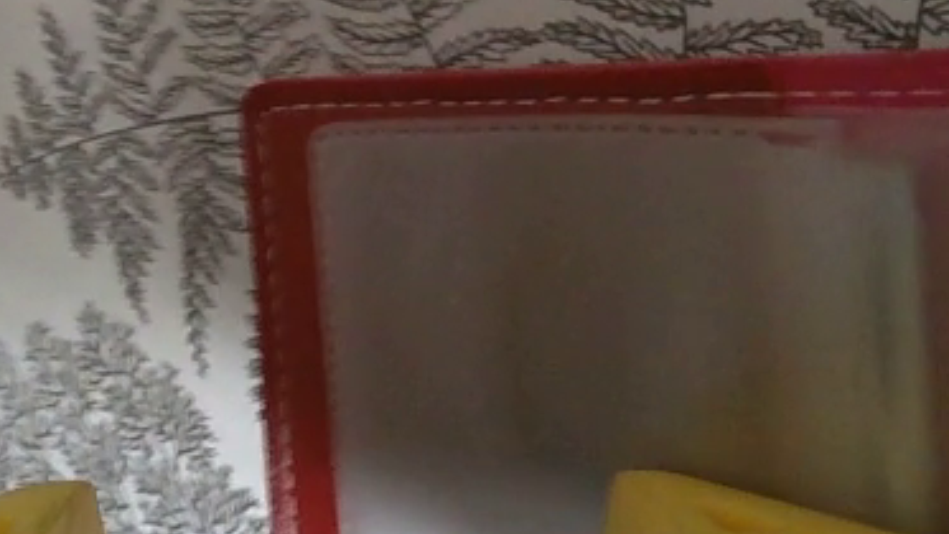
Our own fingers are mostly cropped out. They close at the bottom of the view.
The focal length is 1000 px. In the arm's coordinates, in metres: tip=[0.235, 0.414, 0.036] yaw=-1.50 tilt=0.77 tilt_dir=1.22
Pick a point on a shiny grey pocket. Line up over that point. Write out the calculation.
Shiny grey pocket: at (622, 298)
Where the gripper would land: (460, 461)
Gap right in the image ≈ 0.018 m
Gap up in the image ≈ 0.021 m
Image right, in the arm's axes = (cos(yaw), sin(yaw)) = (cos(-1.50), sin(-1.50)) = (0.071, -0.997)
Image up, in the arm's axes = (-sin(yaw), cos(yaw)) = (0.997, 0.071)
Move = gap right · image right + gap up · image up = 0.018 · (0.071, -0.997) + 0.021 · (0.997, 0.071) = (0.022, -0.016) m
Target = tip + move = (0.235, 0.414) + (0.022, -0.016) = (0.257, 0.398) m
Distance to move = √(0.022² + (-0.016)²) = 0.027 m
Lined up before moving (within 0.02 m)? 0.027 ≥ 0.02, so no
